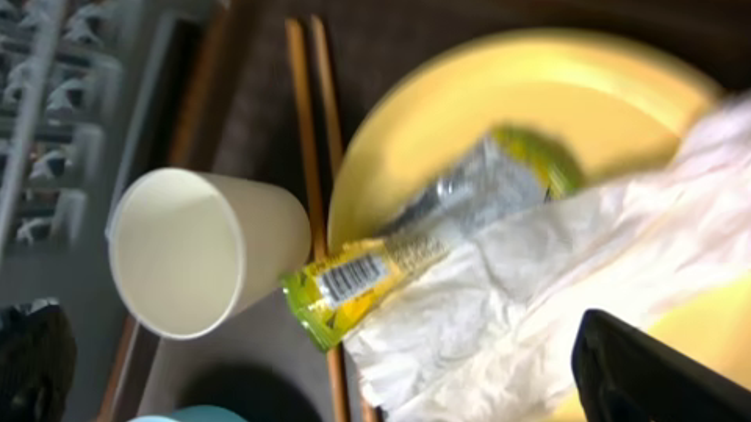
the chopstick near x=296, y=35 left-right relation to gripper = Left
gripper advance to level with the chopstick near x=296, y=35 = 22.2 cm
up/down move to align with the chopstick near x=296, y=35 (tool frame) = 1.9 cm up
